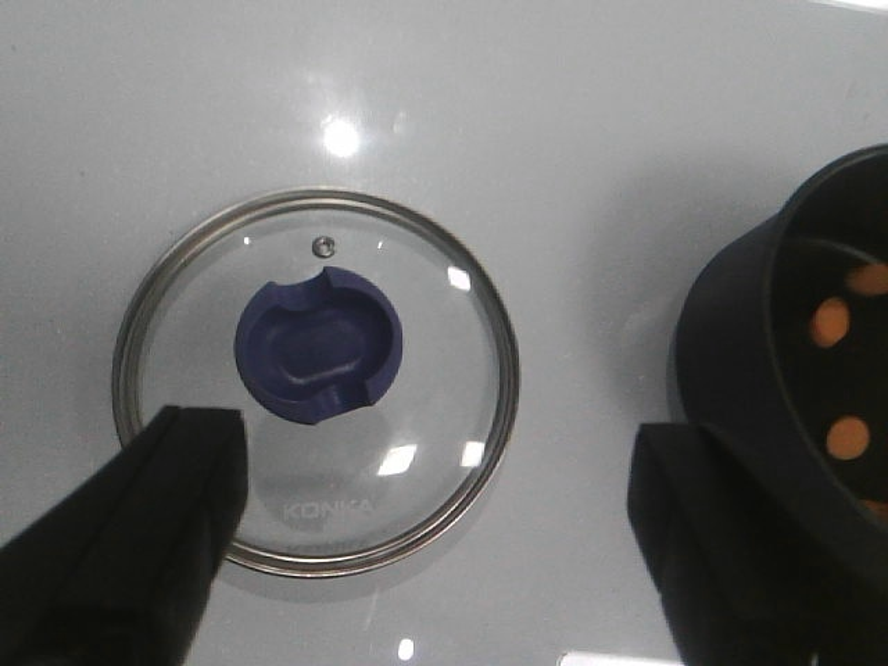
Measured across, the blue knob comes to 0.061 m.
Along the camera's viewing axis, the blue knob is 0.261 m out.
